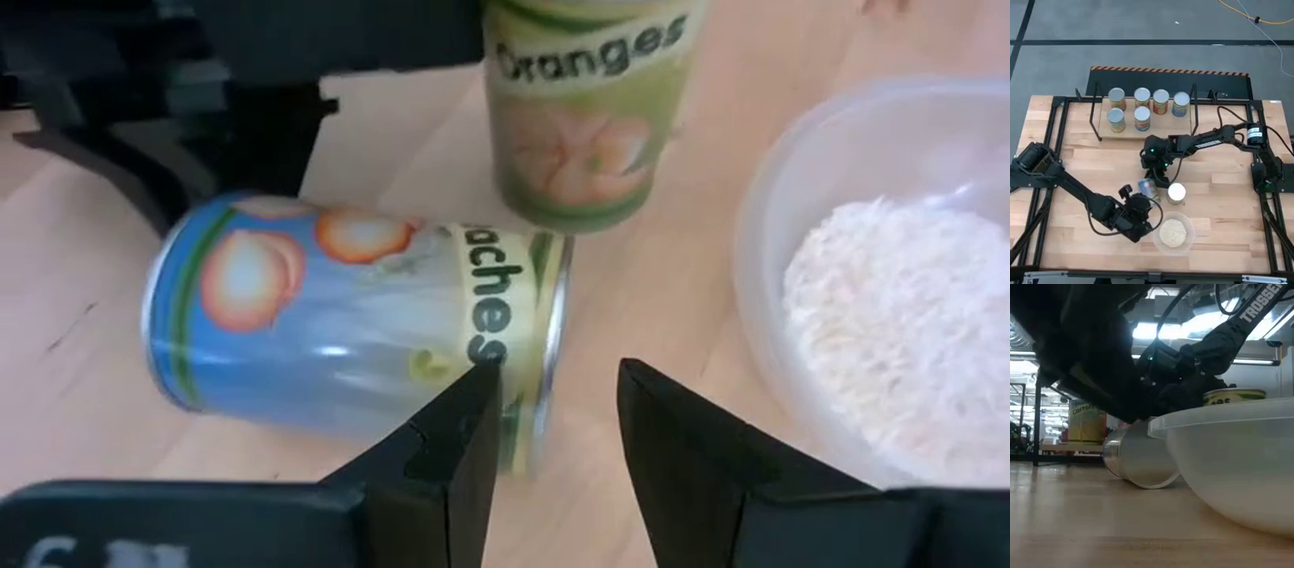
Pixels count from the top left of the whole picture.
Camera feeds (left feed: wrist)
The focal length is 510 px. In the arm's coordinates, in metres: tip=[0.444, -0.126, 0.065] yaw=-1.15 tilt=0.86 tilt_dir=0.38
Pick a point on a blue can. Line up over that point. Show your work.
Blue can: at (355, 341)
Where the gripper would land: (555, 385)
Offset right in the image ~ -0.044 m
Offset up in the image ~ 0.009 m
Image right, in the arm's axes = (cos(yaw), sin(yaw)) = (cos(-1.15), sin(-1.15)) = (0.408, -0.913)
Image up, in the arm's axes = (-sin(yaw), cos(yaw)) = (0.913, 0.408)
Move = offset right * image right + offset up * image up = -0.044 * (0.408, -0.913) + 0.009 * (0.913, 0.408) = (-0.010, 0.044) m
Target = tip + move = (0.444, -0.126) + (-0.010, 0.044) = (0.434, -0.082) m
Distance to move = sqrt((-0.010)**2 + 0.044**2) = 0.045 m
Lined up before moving (within 0.02 m)? 0.045 >= 0.02, so no
